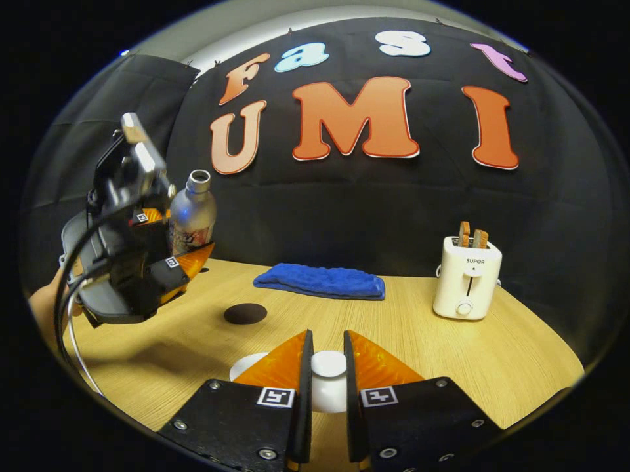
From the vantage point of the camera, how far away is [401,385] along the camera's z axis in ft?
0.21

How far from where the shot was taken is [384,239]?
57.9 cm

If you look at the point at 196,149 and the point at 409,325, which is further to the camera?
the point at 196,149

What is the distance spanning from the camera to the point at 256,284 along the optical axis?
1.886 feet

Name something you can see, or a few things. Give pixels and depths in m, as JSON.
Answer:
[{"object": "counter", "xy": [415, 341], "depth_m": 0.289}]

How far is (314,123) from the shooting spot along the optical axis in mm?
557

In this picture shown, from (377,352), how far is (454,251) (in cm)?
31.1

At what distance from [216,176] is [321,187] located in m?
0.45

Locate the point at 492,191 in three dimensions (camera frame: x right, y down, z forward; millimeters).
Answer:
(464, -138, 396)

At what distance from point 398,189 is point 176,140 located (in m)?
1.07

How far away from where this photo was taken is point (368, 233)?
593 mm

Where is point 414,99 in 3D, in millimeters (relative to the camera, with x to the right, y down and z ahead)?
(267, -432, 416)

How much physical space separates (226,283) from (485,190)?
79.9 cm

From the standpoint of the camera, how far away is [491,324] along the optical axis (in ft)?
0.87

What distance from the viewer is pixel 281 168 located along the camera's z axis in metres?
0.63

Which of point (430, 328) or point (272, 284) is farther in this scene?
point (272, 284)

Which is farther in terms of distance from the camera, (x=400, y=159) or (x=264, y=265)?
(x=264, y=265)

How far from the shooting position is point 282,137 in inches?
23.78
